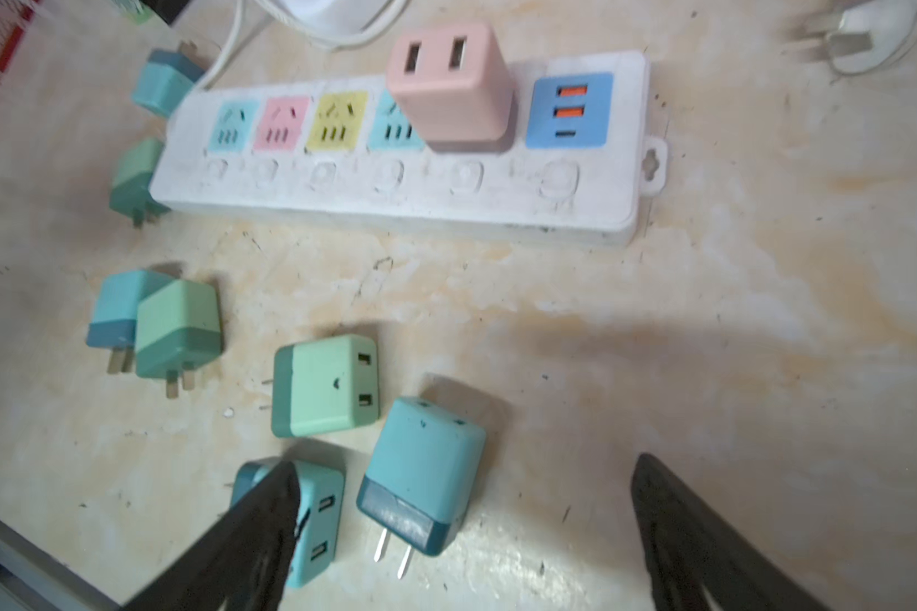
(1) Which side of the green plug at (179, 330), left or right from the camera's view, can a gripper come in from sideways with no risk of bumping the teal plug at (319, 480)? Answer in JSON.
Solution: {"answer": "left"}
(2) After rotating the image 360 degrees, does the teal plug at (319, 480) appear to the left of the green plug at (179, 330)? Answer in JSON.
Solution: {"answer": "no"}
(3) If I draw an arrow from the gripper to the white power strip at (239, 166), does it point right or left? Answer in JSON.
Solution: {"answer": "left"}
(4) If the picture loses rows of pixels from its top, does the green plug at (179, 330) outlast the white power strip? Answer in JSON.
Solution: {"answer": "yes"}
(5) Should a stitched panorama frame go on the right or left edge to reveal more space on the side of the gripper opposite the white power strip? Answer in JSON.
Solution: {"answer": "right"}
